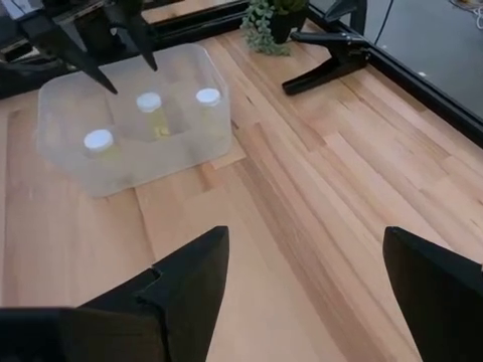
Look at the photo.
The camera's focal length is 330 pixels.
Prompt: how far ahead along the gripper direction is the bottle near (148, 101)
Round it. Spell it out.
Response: twenty-nine centimetres

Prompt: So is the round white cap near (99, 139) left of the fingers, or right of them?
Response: left

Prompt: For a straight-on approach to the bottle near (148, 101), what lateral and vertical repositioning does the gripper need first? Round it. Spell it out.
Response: left: sixteen centimetres, up: one centimetre

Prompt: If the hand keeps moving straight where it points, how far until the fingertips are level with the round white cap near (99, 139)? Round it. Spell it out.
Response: twenty-four centimetres

